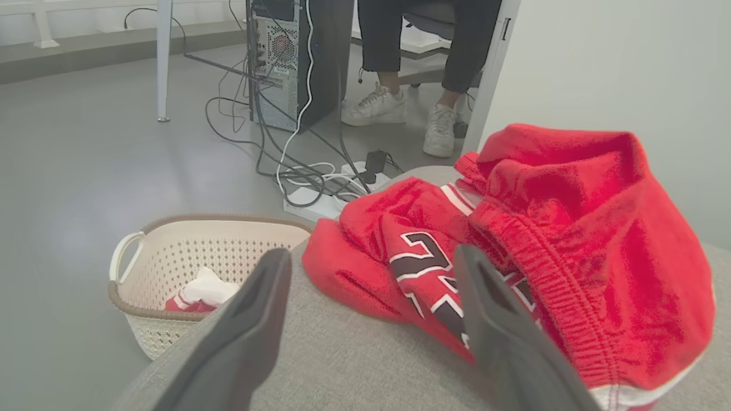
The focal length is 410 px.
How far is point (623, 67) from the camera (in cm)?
61.6
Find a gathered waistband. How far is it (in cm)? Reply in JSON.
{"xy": [563, 312], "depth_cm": 17.2}
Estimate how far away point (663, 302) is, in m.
0.171
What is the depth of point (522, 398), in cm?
6.8
